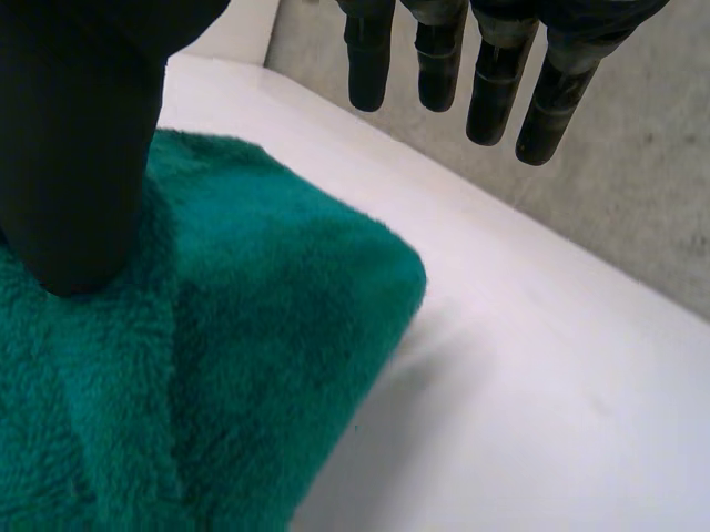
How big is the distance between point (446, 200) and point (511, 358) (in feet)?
0.998

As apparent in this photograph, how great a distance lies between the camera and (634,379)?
0.342m

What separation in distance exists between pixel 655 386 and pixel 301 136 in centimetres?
46.7

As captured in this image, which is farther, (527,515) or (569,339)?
(569,339)

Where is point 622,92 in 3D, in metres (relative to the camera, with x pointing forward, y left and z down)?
(0.524, -0.330, -0.206)

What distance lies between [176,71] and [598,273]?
0.621 metres

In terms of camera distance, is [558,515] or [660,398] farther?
[660,398]

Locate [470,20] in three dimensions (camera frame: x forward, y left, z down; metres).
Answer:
(0.619, -0.171, -0.346)

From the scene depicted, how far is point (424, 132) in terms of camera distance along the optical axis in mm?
698

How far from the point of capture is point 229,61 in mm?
792

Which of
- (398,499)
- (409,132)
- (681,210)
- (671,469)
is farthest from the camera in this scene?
(409,132)

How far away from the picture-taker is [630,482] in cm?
24.3

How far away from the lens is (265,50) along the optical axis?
847mm

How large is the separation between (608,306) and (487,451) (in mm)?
307

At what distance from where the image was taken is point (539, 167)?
0.600 meters

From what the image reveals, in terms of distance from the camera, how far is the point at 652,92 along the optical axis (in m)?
0.507

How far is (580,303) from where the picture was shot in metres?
0.432

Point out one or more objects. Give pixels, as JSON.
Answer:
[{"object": "towel", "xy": [256, 355]}]
